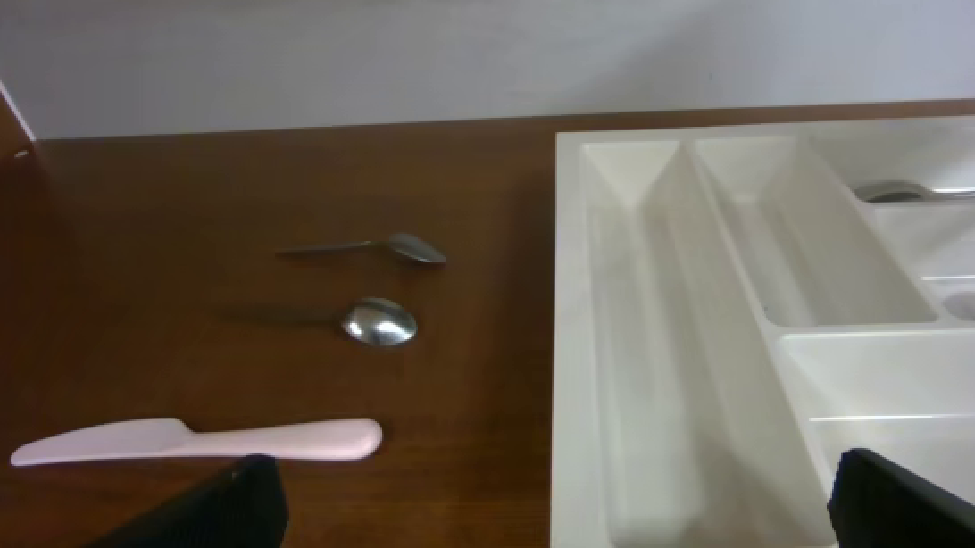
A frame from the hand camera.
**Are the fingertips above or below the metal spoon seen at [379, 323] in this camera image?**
In the camera image, the fingertips are below the metal spoon seen at [379, 323].

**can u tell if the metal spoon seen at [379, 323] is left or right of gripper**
My answer: left.

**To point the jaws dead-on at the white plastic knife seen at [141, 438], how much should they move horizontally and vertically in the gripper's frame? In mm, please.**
Move the gripper 204 millimeters left and 121 millimeters down.

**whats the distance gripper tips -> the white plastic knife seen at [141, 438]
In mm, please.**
Approximately 278 millimeters.

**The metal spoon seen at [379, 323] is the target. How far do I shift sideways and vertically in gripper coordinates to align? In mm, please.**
Aligning the claw with the metal spoon seen at [379, 323] in gripper coordinates takes 103 millimeters left and 95 millimeters down.

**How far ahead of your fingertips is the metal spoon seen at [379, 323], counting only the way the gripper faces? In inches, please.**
I'd say 8.3 inches.

